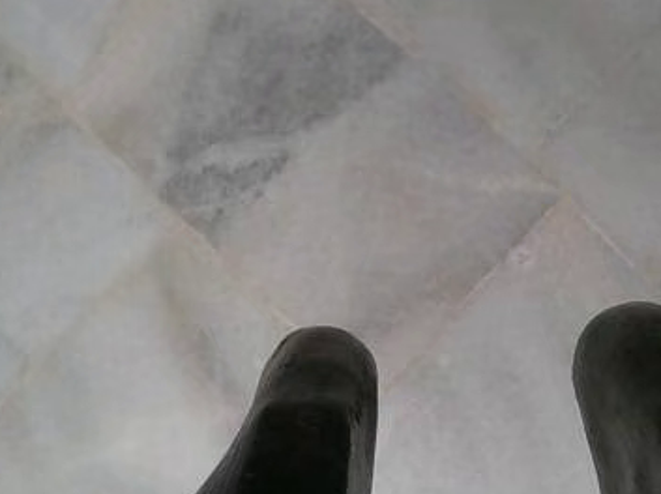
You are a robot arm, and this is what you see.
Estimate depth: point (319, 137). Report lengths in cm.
67 cm
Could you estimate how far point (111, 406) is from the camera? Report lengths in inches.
30 in
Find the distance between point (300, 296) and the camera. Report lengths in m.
0.68 m
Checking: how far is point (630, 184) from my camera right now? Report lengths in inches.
23 in
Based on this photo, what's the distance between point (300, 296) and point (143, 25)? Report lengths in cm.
28 cm
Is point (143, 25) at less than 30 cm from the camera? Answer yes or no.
no
